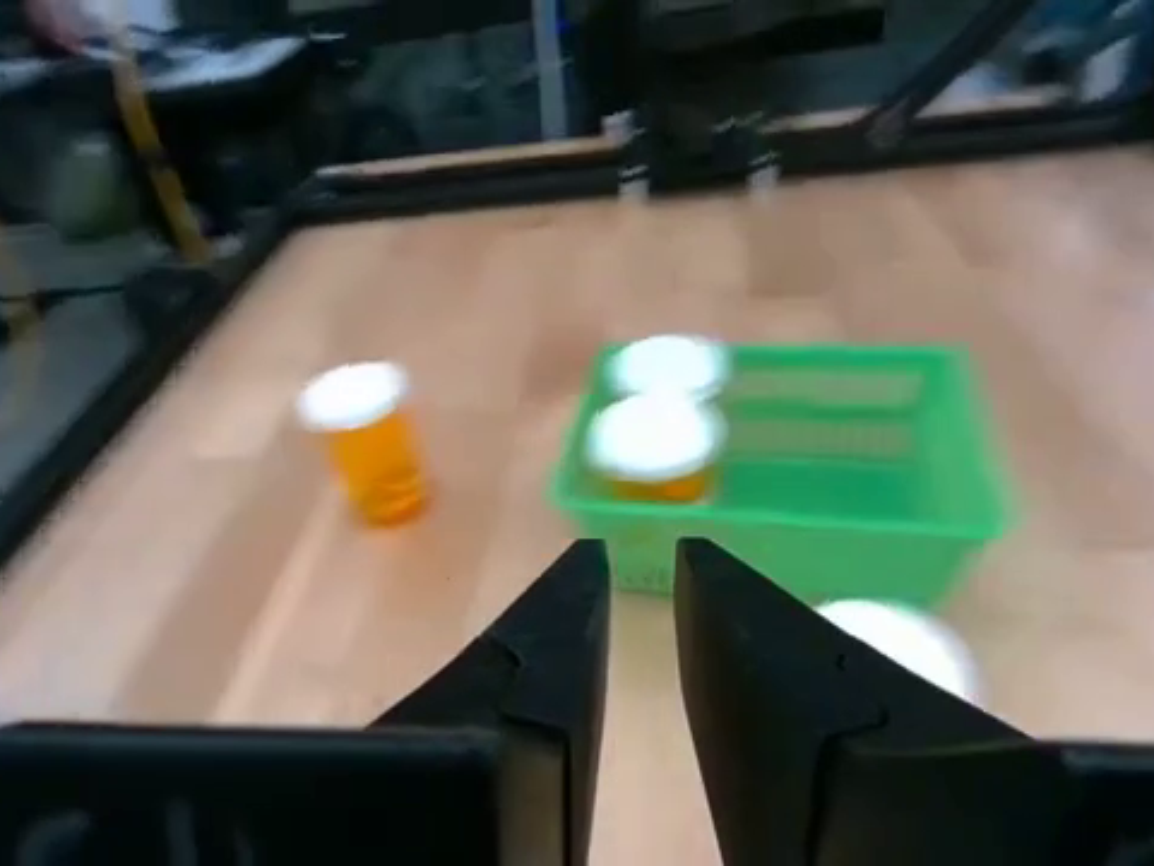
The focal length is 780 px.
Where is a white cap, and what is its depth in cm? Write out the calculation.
Position in the image: (357, 393)
Edges: (296, 407), (407, 385)
Apparent size = sqrt((407 - 296)^2 + (407 - 385)^2) = 113 px
Actual size: about 4.9 cm
Distance from the camera = focal length * actual size / apparent size = 780 * 4.9 / 113 = 33.8 cm
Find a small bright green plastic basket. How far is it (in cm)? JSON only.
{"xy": [842, 477], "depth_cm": 35.0}
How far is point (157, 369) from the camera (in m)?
0.50
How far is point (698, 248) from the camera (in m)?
0.56
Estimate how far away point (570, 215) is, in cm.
64.8
